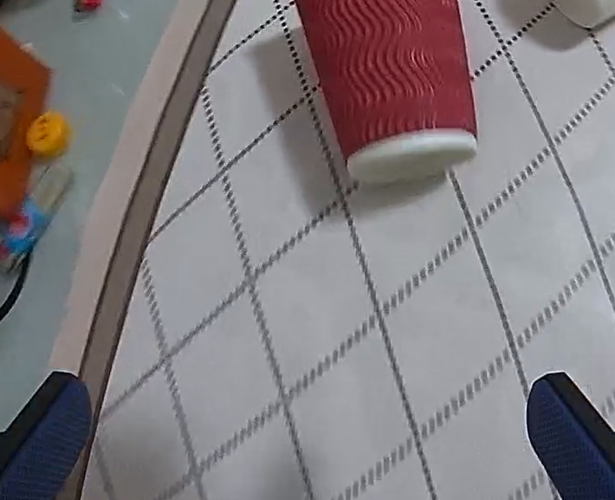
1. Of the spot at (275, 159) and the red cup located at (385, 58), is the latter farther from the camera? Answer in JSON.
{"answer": false}
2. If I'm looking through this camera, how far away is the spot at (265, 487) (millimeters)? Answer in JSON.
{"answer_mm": 251}
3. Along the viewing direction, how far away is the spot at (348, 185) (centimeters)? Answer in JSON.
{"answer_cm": 27.3}
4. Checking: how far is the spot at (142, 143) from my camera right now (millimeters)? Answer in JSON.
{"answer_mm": 304}
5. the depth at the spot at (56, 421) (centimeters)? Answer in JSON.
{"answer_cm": 9.8}
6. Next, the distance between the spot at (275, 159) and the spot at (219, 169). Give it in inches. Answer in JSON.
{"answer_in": 1.3}
